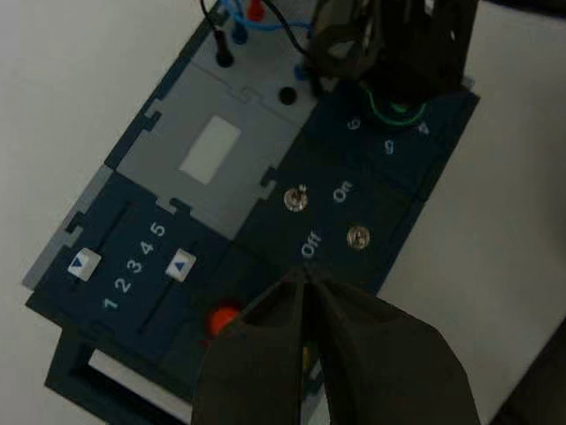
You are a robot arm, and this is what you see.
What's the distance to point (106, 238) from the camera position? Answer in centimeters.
about 26.7 centimeters
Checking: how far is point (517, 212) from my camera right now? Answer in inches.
about 15.1 inches
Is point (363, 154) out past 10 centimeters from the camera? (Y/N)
Y
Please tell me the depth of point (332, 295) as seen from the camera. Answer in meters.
about 0.107 meters
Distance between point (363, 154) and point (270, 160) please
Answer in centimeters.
about 7.1 centimeters
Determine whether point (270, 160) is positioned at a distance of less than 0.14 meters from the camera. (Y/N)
N
